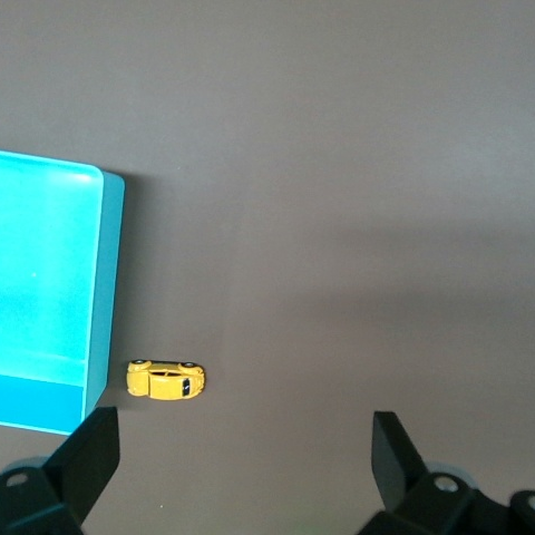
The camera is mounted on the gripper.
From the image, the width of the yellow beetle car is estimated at 5.0 cm.
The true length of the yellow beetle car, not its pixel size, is 10.5 cm.
